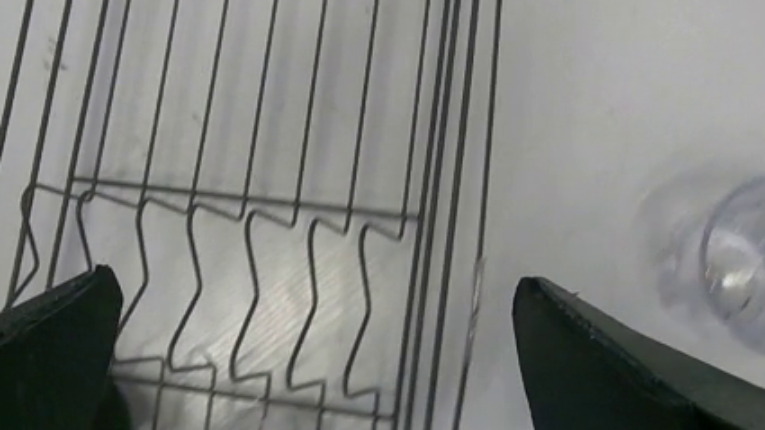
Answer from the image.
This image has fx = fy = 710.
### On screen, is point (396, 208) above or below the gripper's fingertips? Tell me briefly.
In the image, point (396, 208) is above the gripper's fingertips.

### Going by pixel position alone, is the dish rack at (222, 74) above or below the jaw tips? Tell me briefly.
The dish rack at (222, 74) appears above the jaw tips in the photo.

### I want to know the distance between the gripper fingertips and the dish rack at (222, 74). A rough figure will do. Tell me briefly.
Around 31 cm to the dish rack.

